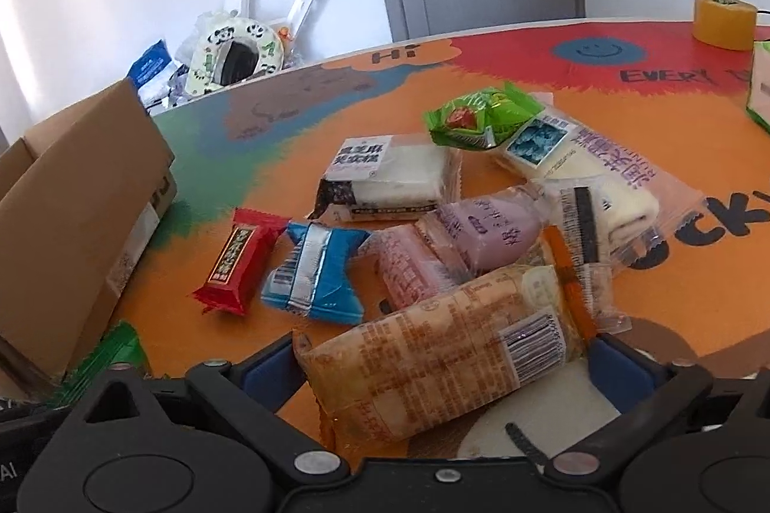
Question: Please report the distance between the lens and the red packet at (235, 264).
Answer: about 194 mm

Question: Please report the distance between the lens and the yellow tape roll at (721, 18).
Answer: about 371 mm

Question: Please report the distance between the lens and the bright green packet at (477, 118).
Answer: about 224 mm

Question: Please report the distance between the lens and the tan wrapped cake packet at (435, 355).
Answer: about 129 mm

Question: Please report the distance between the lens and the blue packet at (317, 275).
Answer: about 173 mm

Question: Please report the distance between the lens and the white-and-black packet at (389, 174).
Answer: about 219 mm

